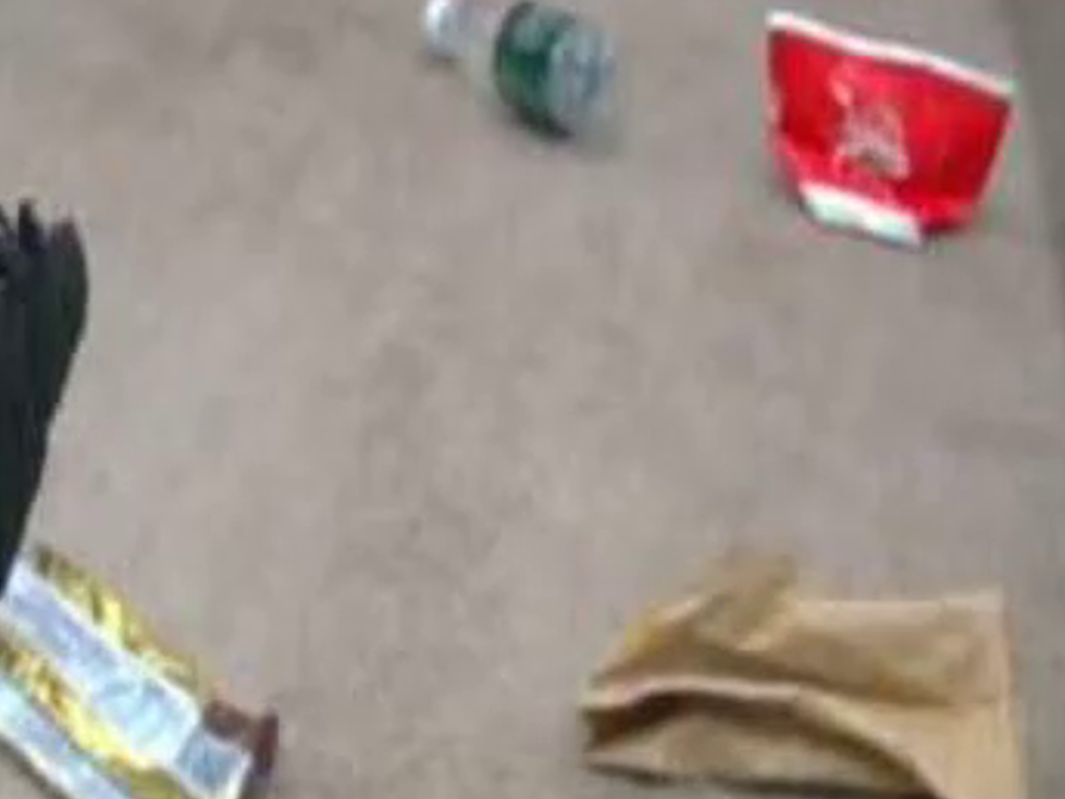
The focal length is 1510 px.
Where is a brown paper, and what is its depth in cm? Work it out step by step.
Position in the image: (766, 685)
Opposite edges: (623, 638), (1020, 734)
Apparent span = sqrt((1020 - 623)^2 + (734 - 638)^2) = 408 px
Actual span ≈ 16.3 cm
Distance = focal length * actual span / apparent span = 1510 * 16.3 / 408 = 60.3 cm
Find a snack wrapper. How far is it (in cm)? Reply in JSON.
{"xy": [106, 716], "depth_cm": 62.3}
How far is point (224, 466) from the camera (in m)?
0.759
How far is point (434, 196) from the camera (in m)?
0.983
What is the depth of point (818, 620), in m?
0.618
